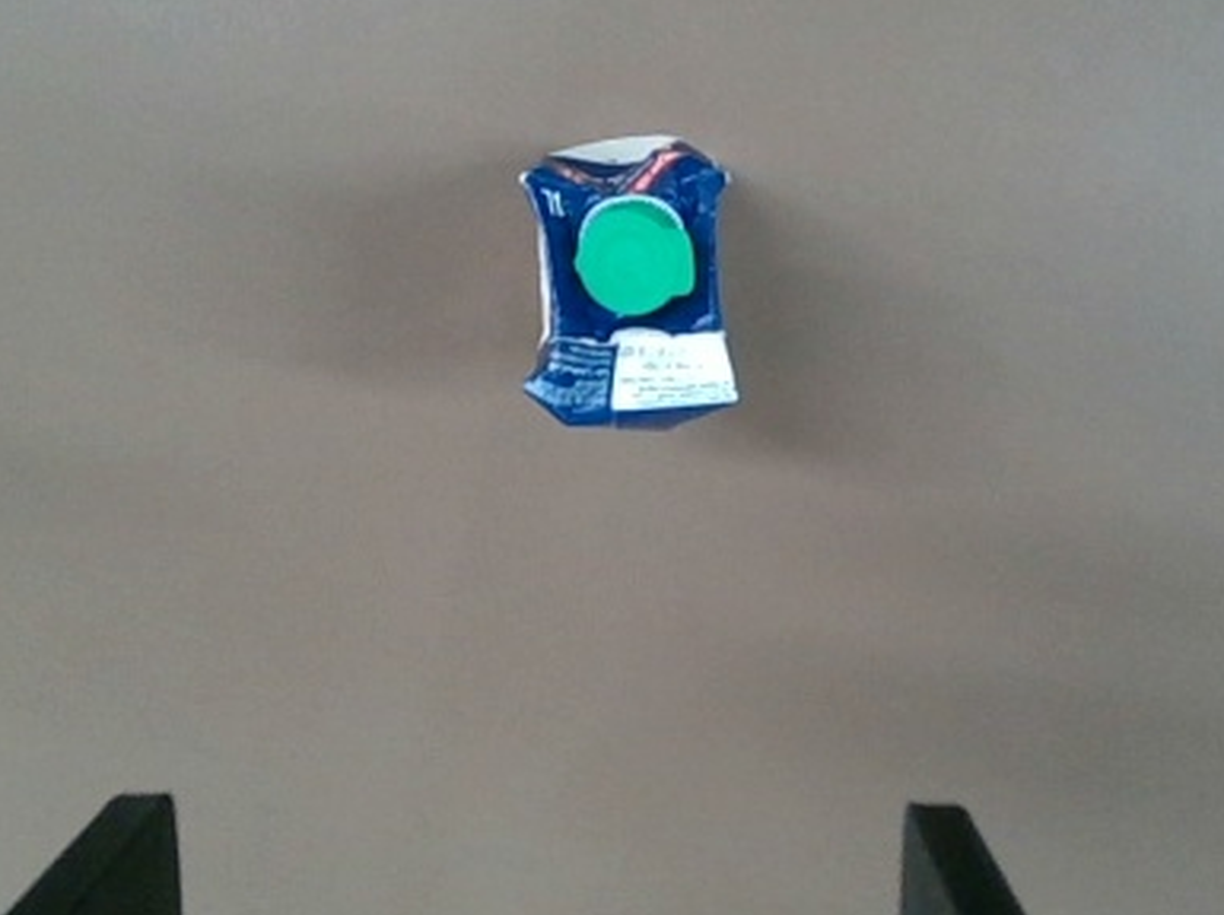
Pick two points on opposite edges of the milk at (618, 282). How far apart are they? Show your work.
Real size ~ 5.2 cm
Opposite edges: (540, 284), (718, 281)
Size in the image = sqrt((718 - 540)**2 + (284 - 281)**2) = 178 px
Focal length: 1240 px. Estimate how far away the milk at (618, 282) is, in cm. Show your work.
Depth = focal length * real size / size in the image = 1240 * 5.2 / 178 = 36.2 cm
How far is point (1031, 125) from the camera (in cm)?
52.8
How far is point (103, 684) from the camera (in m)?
0.587
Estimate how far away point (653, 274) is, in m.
0.350
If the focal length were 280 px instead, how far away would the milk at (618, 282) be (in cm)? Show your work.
Depth = focal length * real size / size in the image = 280 * 5.2 / 178 = 8.2 cm
